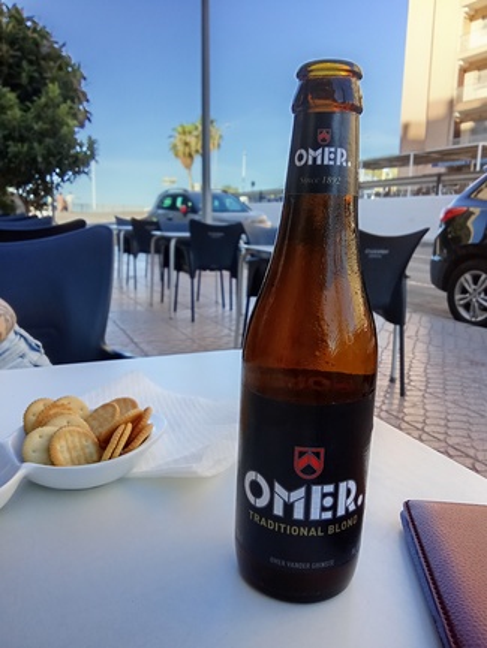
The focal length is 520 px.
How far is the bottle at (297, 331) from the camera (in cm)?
23.9
